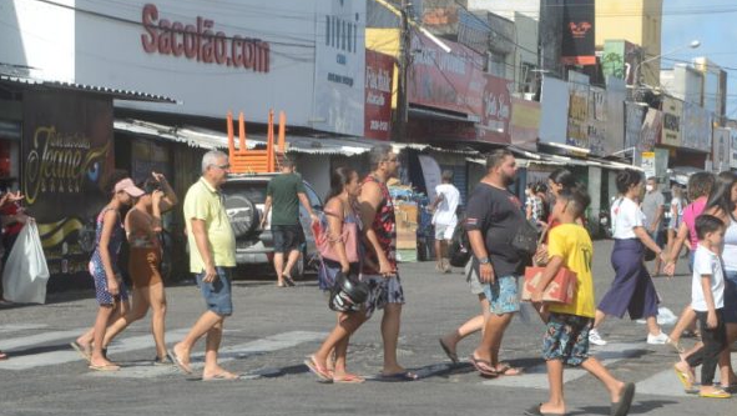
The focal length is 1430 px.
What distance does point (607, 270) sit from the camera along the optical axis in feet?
88.2

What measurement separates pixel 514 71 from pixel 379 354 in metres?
39.1

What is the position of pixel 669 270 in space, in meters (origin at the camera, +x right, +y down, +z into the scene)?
(2.67, 0.55, 12.77)

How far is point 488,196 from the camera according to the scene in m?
11.0

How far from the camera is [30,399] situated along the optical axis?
9655 mm

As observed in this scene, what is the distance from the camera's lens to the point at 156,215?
39.8 ft

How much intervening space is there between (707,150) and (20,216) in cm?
6496

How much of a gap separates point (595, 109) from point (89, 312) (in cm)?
4194

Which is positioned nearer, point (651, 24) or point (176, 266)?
point (176, 266)

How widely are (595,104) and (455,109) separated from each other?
59.0ft

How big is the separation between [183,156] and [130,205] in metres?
12.3

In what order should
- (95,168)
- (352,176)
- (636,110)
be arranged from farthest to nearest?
1. (636,110)
2. (95,168)
3. (352,176)

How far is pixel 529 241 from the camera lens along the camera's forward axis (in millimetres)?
10832

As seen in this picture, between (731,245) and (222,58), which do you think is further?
(222,58)

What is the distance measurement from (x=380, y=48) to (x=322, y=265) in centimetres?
2791

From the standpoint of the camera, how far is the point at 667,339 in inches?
534

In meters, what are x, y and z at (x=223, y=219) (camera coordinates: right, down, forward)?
(-1.08, 0.08, 10.73)

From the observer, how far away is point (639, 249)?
1369 centimetres

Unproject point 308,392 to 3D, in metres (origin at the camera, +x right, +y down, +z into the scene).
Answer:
(-0.42, 1.29, 10.05)

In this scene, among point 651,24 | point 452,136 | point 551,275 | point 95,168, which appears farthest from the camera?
point 651,24

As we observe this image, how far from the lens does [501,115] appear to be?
147 feet

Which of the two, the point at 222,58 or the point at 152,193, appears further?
the point at 222,58

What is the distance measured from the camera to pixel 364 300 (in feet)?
34.4
